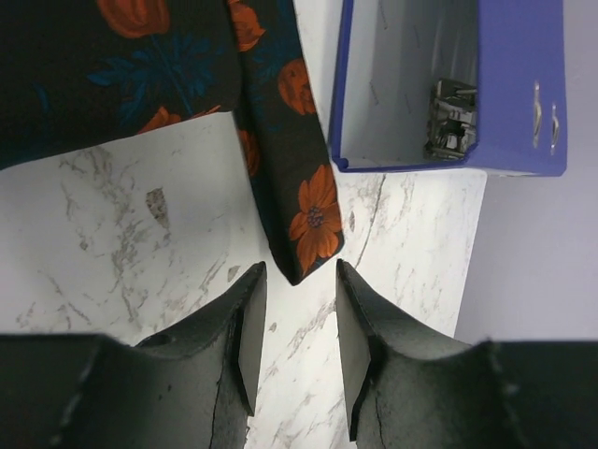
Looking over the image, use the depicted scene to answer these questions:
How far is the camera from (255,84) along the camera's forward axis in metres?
0.135

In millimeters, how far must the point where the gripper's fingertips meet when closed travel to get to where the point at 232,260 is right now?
33

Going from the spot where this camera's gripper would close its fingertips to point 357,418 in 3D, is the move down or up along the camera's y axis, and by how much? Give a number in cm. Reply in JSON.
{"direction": "down", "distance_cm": 2.7}

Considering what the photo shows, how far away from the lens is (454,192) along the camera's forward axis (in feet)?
1.172

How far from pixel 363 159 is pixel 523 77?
0.097 m

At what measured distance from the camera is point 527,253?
17.78 inches

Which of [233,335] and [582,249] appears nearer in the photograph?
[233,335]

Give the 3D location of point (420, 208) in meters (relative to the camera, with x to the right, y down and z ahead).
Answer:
(0.096, -0.015, 0.303)

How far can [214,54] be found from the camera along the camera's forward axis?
0.098m

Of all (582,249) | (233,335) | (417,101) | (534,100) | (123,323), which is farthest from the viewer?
(582,249)

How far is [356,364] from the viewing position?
8.7 cm

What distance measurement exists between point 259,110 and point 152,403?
0.114 meters

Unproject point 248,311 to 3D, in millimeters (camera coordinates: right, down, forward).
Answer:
(-15, 22, 96)

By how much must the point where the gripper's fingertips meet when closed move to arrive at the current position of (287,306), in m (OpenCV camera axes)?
(-0.008, 0.025, 0.051)

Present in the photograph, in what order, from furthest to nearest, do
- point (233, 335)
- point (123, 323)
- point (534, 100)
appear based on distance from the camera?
point (534, 100)
point (123, 323)
point (233, 335)

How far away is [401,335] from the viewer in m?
0.078

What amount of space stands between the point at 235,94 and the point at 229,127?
3.7 cm

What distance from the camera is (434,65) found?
0.854 feet

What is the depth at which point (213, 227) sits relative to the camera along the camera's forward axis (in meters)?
0.151

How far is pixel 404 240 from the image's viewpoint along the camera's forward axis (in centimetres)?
29.4

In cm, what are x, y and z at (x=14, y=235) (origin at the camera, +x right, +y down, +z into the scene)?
(-8.0, 0.3, 10.0)

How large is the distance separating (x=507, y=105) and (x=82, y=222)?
0.185 metres

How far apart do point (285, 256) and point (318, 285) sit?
0.061 metres

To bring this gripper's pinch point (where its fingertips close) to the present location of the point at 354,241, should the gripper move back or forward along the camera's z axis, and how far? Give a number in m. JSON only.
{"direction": "forward", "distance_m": 0.087}

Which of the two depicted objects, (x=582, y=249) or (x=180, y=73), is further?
(x=582, y=249)

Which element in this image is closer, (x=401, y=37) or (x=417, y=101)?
(x=401, y=37)

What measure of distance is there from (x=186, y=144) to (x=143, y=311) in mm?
63
